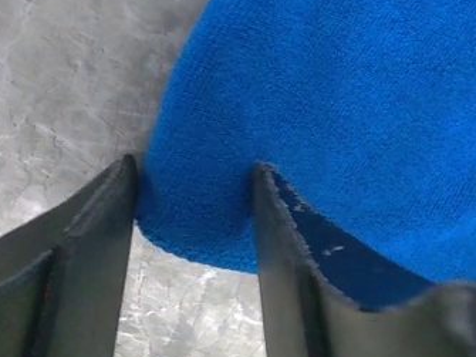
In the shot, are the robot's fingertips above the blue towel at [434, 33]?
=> No.
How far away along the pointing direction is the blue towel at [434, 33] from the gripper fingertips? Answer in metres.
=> Approximately 0.028 metres.
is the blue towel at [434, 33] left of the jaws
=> no
